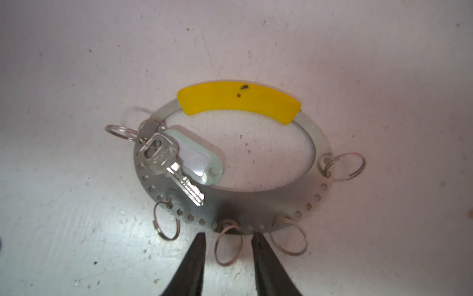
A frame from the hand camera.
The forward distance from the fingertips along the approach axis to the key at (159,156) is 0.04m.
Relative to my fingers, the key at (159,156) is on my left.
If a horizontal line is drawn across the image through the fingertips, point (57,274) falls below it.
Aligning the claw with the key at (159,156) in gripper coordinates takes 0.04m left and 0.03m up.
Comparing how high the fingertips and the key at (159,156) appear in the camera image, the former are lower.
